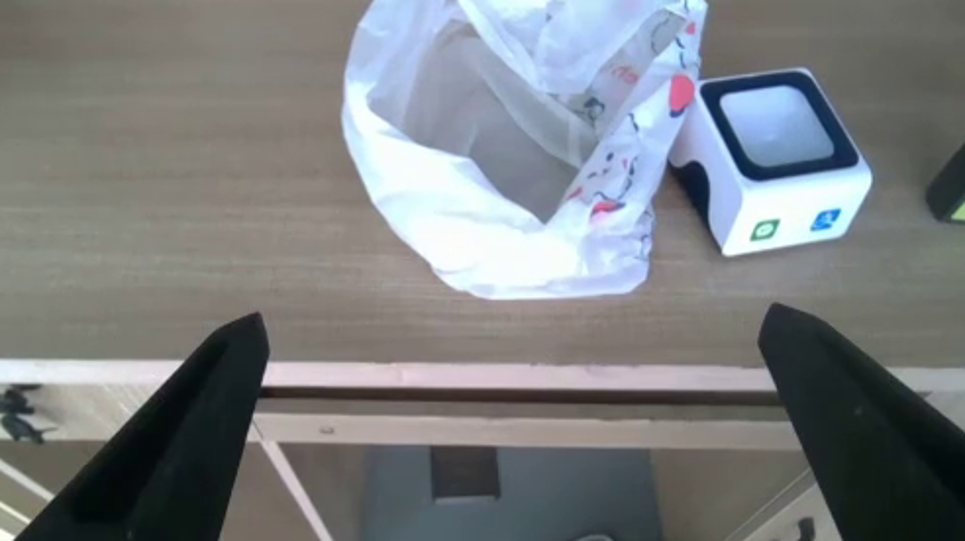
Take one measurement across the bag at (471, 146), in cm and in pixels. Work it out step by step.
Real size ≈ 21.1 cm
Opposite edges: (348, 146), (669, 146)
Size in pixels = 669 − 348 = 321 px
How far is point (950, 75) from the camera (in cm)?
57.2
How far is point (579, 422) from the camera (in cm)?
50.2
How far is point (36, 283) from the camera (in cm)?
42.4
